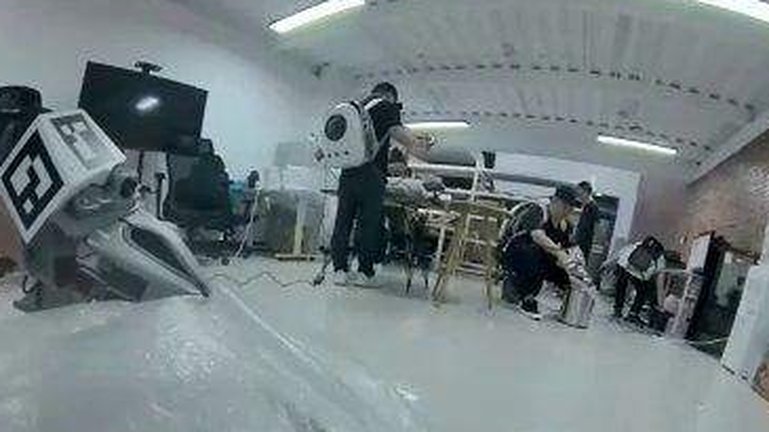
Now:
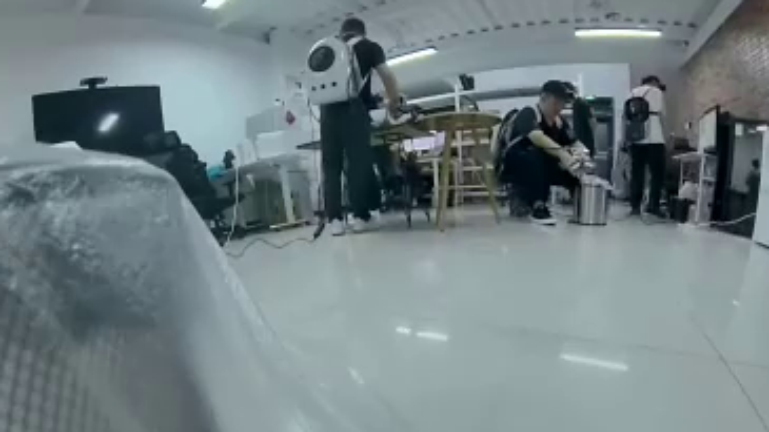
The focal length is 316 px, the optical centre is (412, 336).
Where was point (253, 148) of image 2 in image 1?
[279, 176]
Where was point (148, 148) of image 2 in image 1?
[181, 147]
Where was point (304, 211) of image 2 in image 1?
[311, 246]
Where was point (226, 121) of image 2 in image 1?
[260, 141]
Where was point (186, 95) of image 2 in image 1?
[230, 106]
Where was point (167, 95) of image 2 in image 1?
[212, 102]
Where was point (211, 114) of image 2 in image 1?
[248, 132]
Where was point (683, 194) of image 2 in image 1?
[665, 307]
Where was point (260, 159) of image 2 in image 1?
[283, 188]
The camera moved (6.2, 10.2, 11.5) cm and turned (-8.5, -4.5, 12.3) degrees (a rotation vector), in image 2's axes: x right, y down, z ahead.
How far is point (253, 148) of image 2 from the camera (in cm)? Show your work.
In image 1: (279, 176)
Lens distortion: too large to triangulate
Estimated depth ≈ 277.7 cm
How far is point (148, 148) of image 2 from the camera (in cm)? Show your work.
In image 1: (181, 147)
Lens distortion: too large to triangulate
Estimated depth ≈ 210.5 cm
